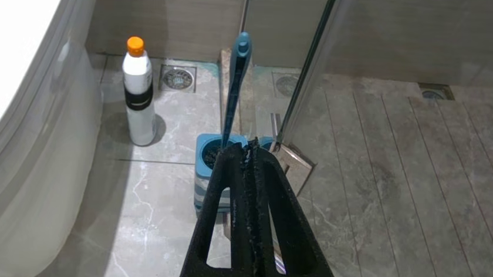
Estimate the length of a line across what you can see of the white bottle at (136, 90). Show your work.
Real size ≈ 6.0 cm
Edges: (124, 92), (153, 89)
Apparent size = sqrt((153 - 124)^2 + (92 - 89)^2) = 29 px
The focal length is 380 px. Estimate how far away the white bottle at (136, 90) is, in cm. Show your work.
Distance = focal length * real size / apparent size = 380 * 6.0 / 29 = 78.6 cm
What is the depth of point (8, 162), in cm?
42.4
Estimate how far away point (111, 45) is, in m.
1.035
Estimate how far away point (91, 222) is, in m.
0.799
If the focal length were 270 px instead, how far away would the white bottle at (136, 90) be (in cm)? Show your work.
Distance = focal length * real size / apparent size = 270 * 6.0 / 29 = 55.9 cm
